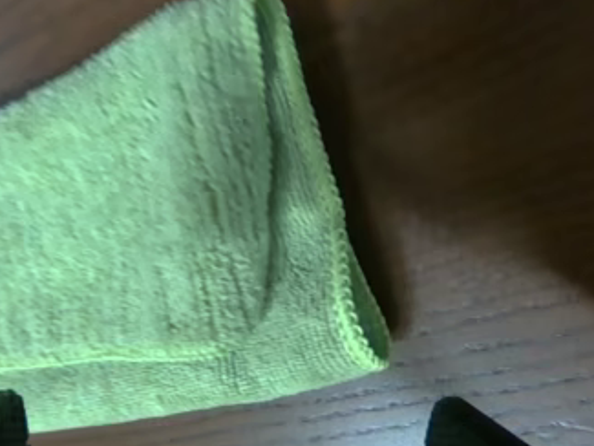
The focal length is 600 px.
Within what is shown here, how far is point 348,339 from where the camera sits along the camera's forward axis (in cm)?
14.0

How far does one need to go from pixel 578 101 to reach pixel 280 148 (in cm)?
6.5

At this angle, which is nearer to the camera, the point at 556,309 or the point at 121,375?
the point at 556,309

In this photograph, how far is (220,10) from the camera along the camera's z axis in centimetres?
13.9

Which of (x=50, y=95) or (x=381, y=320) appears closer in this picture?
(x=381, y=320)

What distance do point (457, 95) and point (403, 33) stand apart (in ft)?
0.068

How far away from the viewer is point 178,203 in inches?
5.98

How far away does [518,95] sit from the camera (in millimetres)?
139

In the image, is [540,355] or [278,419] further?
[278,419]

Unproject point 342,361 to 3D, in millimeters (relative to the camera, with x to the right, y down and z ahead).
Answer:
(10, 33, 142)

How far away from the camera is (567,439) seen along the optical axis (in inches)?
5.40

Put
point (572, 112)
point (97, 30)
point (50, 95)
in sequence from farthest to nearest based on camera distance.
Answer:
point (97, 30) → point (50, 95) → point (572, 112)

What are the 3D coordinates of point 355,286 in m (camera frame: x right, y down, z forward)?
(0.013, 0.015, 0.142)

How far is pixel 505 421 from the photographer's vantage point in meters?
0.142

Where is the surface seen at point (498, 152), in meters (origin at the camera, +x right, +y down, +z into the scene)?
(0.045, -0.016, 0.141)

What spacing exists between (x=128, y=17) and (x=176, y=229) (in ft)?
0.253

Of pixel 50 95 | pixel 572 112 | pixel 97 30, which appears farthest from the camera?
pixel 97 30

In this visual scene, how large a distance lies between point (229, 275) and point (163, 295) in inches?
0.86

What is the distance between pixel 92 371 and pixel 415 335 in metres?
0.096

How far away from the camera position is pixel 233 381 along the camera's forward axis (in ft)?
0.510

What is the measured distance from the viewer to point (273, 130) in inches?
5.65

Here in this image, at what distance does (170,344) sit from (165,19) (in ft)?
0.279

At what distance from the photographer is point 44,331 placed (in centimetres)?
17.8
